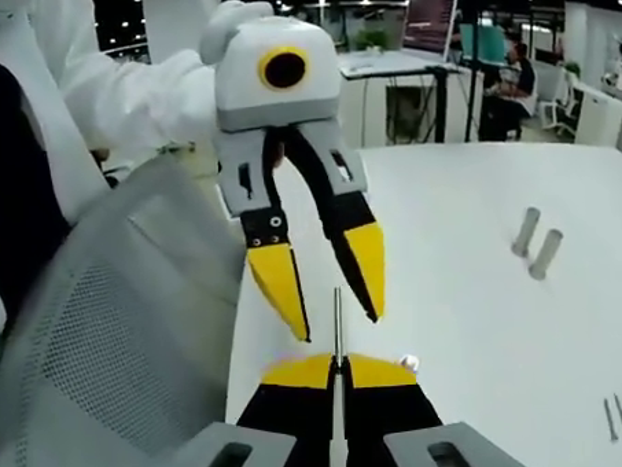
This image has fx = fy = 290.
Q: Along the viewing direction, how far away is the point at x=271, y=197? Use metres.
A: Roughly 0.154 metres from the viewpoint.
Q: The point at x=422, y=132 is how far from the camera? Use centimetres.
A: It's 209.5 centimetres away.
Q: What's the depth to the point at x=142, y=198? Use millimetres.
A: Looks like 272 millimetres.
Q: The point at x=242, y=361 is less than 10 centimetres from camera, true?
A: no
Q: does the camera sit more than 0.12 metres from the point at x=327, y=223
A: yes
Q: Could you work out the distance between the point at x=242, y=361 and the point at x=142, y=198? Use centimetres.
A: Looks like 19.5 centimetres.
